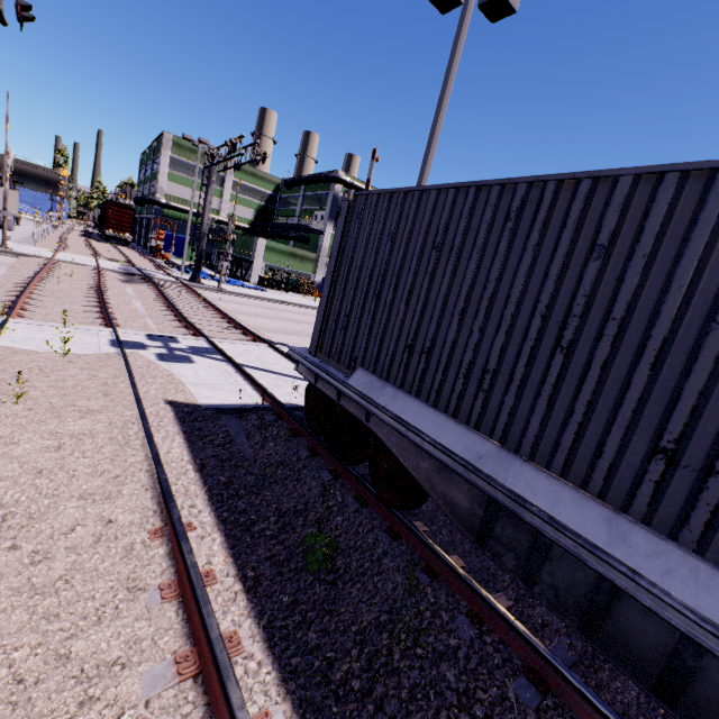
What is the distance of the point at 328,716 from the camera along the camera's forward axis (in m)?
2.43

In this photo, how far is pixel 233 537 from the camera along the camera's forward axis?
3693 millimetres

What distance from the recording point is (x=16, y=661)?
7.49 feet

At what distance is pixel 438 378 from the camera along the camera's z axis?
3.92 metres

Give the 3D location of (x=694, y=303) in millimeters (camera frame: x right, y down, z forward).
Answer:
(2184, -362, 2342)

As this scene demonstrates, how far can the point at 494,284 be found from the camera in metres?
3.46

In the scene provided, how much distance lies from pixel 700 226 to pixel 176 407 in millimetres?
6748

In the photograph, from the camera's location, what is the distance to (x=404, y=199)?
4.56 meters

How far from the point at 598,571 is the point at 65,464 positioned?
5241 millimetres

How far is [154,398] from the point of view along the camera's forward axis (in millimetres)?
6180

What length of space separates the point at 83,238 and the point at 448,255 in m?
52.5

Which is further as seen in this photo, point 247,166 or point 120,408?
point 247,166

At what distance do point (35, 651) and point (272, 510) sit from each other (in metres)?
2.28

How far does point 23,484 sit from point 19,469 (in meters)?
0.31

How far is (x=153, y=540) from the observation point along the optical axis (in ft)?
11.1

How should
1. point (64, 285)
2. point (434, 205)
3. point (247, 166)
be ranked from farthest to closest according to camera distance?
point (247, 166) > point (64, 285) > point (434, 205)

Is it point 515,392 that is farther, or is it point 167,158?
point 167,158

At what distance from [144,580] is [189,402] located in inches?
153

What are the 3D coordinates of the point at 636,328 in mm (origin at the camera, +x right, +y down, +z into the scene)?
(1986, -222, 2578)

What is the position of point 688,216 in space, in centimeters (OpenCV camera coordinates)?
(219, -96, 240)

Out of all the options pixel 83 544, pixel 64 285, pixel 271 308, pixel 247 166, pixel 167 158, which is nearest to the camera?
pixel 83 544

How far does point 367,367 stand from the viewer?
4930mm

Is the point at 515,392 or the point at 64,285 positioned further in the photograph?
the point at 64,285
